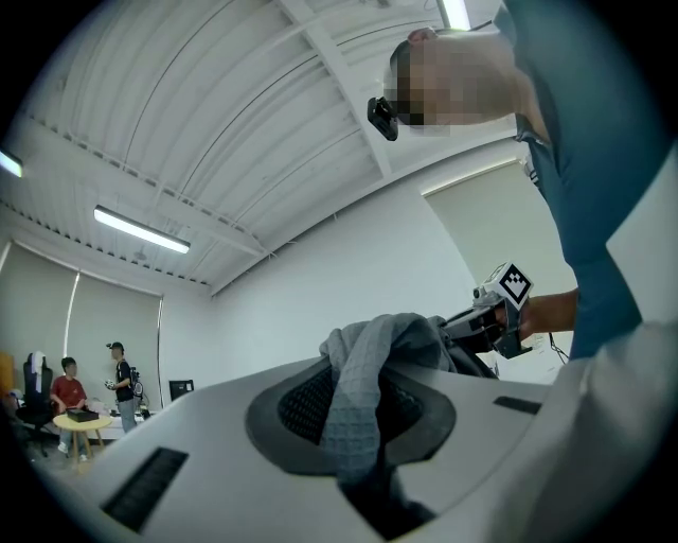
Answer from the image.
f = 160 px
Q1. I want to know how far the spot at pixel (452, 147) is from the camera. Tell me briefly.
A1. Relative to the camera, the spot at pixel (452, 147) sits at a depth of 1.20 m.

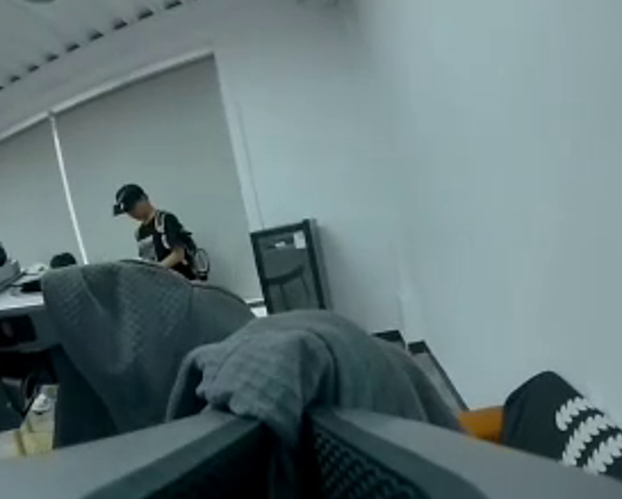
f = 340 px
Q2. I want to know how far the spot at pixel (586, 333) is from the camera. Tell me briefly.
A2. Relative to the camera, the spot at pixel (586, 333) sits at a depth of 0.60 m.

